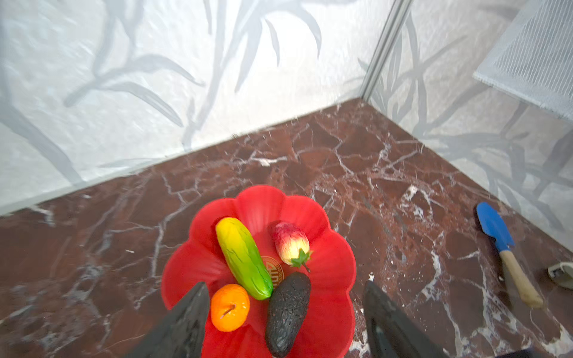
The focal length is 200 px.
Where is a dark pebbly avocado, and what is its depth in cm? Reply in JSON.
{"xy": [291, 295], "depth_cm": 25.6}
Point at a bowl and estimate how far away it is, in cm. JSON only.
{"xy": [261, 205], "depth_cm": 34.5}
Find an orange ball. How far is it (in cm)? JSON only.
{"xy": [229, 301], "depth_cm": 25.0}
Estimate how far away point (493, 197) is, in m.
0.479
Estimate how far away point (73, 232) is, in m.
0.319
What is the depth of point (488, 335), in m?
0.301
